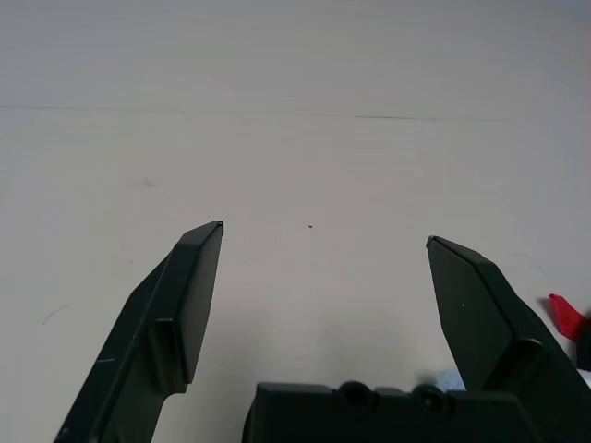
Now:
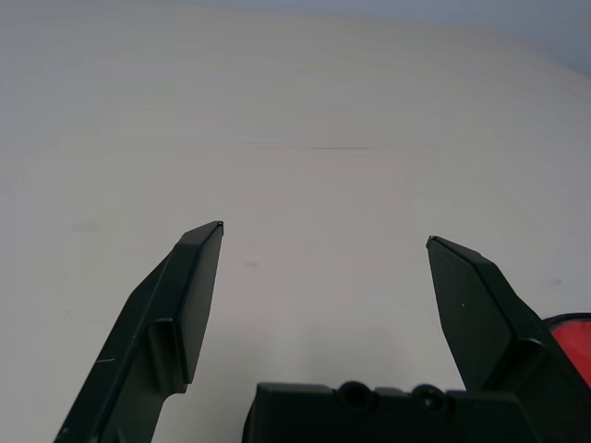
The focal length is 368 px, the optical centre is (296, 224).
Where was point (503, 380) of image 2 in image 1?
on the gripper
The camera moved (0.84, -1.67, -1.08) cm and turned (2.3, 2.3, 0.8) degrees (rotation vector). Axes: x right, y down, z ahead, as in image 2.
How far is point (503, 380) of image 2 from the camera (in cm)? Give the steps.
In image 1: it moves with the camera, so can't triangulate
Depth by eye ≈ 8.5 cm
